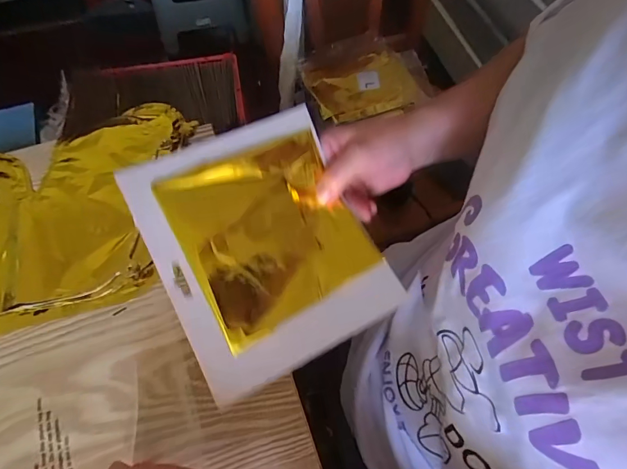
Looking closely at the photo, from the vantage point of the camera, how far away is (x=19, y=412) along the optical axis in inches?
12.49

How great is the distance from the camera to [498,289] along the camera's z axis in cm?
22.6

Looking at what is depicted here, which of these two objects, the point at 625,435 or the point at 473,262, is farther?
the point at 473,262

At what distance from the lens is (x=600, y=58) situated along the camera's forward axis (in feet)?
0.682

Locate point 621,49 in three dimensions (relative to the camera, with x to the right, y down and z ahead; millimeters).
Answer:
(160, -96, 199)

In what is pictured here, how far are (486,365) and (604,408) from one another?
0.063 meters

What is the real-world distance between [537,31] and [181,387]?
0.436m

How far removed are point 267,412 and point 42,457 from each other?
0.587 feet

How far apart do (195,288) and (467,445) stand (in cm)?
22.9

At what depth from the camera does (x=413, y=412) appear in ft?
1.141

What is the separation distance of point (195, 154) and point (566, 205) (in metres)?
0.262

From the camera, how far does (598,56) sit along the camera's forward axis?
0.209m

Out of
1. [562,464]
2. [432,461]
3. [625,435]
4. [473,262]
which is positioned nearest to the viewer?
[625,435]

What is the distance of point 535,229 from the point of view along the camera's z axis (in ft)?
0.722

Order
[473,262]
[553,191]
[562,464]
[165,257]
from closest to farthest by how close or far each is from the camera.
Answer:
[562,464] → [553,191] → [473,262] → [165,257]

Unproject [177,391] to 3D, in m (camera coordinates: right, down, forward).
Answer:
(-0.112, 0.131, 0.319)

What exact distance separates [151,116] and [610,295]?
0.469 metres

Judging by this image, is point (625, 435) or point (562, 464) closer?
point (625, 435)

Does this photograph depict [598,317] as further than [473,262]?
No

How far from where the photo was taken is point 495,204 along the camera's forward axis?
9.46 inches

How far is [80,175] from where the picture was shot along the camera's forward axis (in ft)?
1.373

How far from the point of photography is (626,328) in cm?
18.0

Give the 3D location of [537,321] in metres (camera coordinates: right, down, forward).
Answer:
(0.122, 0.047, 0.209)
